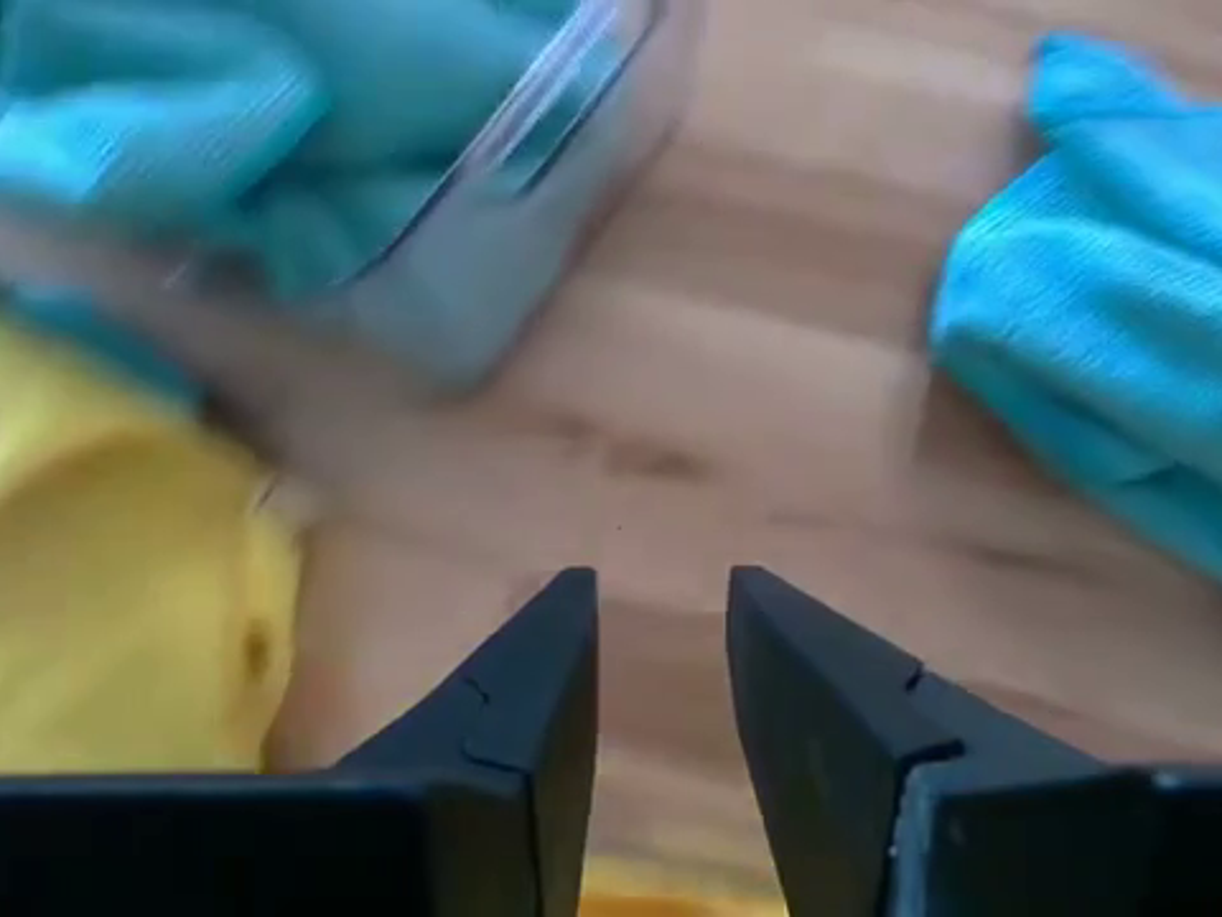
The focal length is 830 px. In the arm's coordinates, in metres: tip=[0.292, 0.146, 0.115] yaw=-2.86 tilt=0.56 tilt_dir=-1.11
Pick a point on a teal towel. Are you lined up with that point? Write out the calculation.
Teal towel: at (1167, 314)
Spot straight below the gripper: (679, 609)
Gap right in the image ≈ 0.117 m
Gap up in the image ≈ 0.069 m
Image right, in the arm's axes = (cos(yaw), sin(yaw)) = (cos(-2.86), sin(-2.86)) = (-0.961, -0.278)
Image up, in the arm's axes = (-sin(yaw), cos(yaw)) = (0.278, -0.961)
Move = gap right × image right + gap up × image up = 0.117 × (-0.961, -0.278) + 0.069 × (0.278, -0.961) = (-0.093, -0.099) m
New position = tip + move = (0.292, 0.146) + (-0.093, -0.099) = (0.199, 0.047) m
Length of the move = √((-0.093)² + (-0.099)²) = 0.136 m
Lined up (within 0.02 m)? 0.136 ≥ 0.02, so no
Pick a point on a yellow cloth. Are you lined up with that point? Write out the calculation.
Yellow cloth: at (34, 571)
Spot straight below the gripper: (679, 609)
Gap right in the image ≈ -0.153 m
Gap up in the image ≈ 0.008 m
Image right, in the arm's axes = (cos(yaw), sin(yaw)) = (cos(-2.86), sin(-2.86)) = (-0.961, -0.278)
Image up, in the arm's axes = (-sin(yaw), cos(yaw)) = (0.278, -0.961)
Move = gap right × image right + gap up × image up = -0.153 × (-0.961, -0.278) + 0.008 × (0.278, -0.961) = (0.149, 0.035) m
New position = tip + move = (0.292, 0.146) + (0.149, 0.035) = (0.441, 0.181) m
Length of the move = √(0.149² + 0.035²) = 0.153 m
Lined up (within 0.02 m)? 0.153 ≥ 0.02, so no
